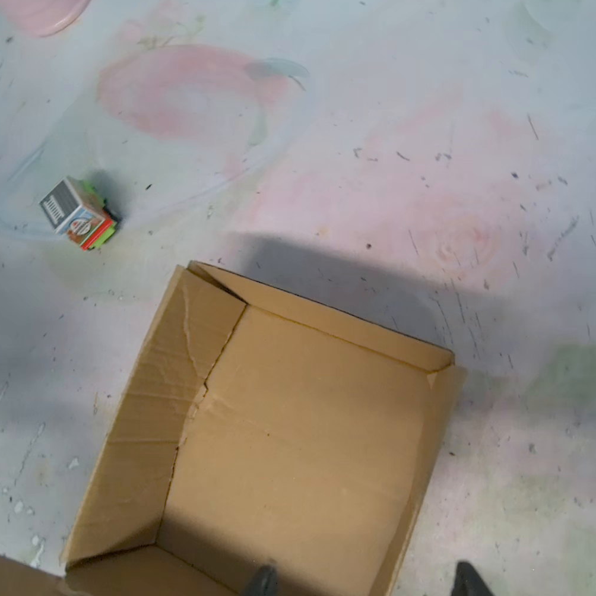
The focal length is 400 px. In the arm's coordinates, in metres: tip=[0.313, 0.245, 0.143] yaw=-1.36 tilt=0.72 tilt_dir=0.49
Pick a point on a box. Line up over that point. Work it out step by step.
Box: at (291, 453)
Going straight down, the gripper lands at: (404, 520)
Offset right in the picture ≈ -0.071 m
Offset up in the picture ≈ 0.028 m
Picture right, in the arm's axes = (cos(yaw), sin(yaw)) = (cos(-1.36), sin(-1.36)) = (0.209, -0.978)
Picture up, in the arm's axes = (-sin(yaw), cos(yaw)) = (0.978, 0.209)
Move = offset right × picture right + offset up × picture up = -0.071 × (0.209, -0.978) + 0.028 × (0.978, 0.209) = (0.013, 0.075) m
Goal = tip + move = (0.313, 0.245) + (0.013, 0.075) = (0.326, 0.320) m
Distance to move = √(0.013² + 0.075²) = 0.076 m
Lined up before the move (within 0.02 m)? 0.076 ≥ 0.02, so no
